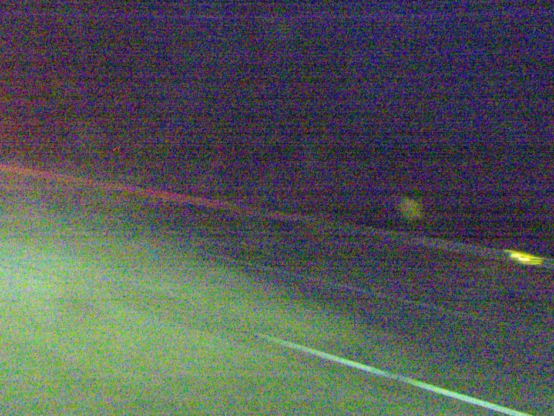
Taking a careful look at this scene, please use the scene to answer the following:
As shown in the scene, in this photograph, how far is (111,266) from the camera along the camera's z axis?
27.9 ft

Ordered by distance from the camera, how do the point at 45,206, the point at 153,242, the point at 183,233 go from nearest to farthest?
1. the point at 153,242
2. the point at 183,233
3. the point at 45,206

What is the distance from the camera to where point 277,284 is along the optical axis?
29.4ft

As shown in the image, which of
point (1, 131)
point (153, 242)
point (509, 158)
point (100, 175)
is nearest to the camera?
point (153, 242)

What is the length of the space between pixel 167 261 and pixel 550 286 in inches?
479

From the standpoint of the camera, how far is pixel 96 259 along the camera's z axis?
28.6ft

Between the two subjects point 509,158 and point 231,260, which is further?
point 509,158

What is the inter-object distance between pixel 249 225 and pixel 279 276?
12953mm

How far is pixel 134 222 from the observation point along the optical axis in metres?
15.1

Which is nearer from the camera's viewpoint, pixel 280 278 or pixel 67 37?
pixel 280 278

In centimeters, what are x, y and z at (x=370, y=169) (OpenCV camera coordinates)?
(570, -228, 3532)

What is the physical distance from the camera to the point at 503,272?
17.8m

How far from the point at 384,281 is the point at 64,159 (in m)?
29.7

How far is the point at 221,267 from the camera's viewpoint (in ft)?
31.9

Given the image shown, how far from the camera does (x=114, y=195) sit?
2609 centimetres

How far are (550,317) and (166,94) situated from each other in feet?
83.1

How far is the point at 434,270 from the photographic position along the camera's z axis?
49.9 ft

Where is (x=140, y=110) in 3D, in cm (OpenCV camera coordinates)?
(-862, -589, 3608)

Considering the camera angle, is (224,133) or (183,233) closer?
(183,233)

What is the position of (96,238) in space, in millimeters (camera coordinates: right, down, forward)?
(-3465, 554, 11034)

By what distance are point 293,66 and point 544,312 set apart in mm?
25230

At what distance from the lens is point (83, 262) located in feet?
27.7

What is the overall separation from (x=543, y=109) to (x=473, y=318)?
39201mm
